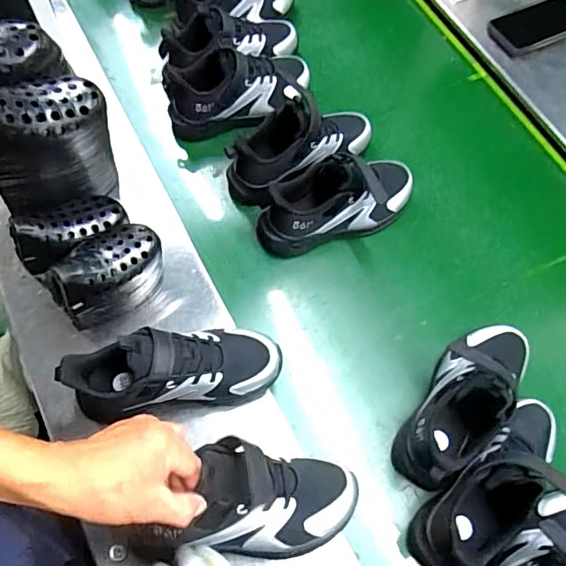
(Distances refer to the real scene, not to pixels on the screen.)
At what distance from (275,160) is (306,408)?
0.320 m

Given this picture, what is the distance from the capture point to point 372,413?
60.2 cm

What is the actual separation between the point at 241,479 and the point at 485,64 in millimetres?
760

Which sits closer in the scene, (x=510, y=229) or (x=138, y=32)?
(x=510, y=229)

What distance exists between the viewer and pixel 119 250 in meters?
0.543

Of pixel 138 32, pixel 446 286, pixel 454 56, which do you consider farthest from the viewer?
pixel 138 32

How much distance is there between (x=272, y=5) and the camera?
2.737 ft

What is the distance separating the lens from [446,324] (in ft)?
2.102

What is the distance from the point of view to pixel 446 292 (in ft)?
2.167

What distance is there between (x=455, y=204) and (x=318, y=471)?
0.443 metres

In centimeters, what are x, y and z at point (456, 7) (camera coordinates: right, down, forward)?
(30.0, -47.5, 87.8)

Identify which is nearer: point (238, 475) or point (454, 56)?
point (238, 475)

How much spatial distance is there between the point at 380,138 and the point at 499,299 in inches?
11.72

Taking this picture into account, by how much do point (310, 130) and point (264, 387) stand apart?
1.085ft

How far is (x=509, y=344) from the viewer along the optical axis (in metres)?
0.589

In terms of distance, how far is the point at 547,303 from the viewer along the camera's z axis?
65.8 cm

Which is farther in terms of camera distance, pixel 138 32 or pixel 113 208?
pixel 138 32

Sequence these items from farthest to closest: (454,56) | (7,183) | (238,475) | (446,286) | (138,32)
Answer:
(138,32)
(454,56)
(446,286)
(7,183)
(238,475)

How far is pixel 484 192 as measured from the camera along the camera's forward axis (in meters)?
0.742

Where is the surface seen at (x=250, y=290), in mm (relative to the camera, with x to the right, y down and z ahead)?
(-44, 10, 679)

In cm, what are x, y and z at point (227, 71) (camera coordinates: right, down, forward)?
(-7.5, -28.6, 68.9)

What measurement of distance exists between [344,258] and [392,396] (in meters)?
0.195

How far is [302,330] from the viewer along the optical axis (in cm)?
65.7
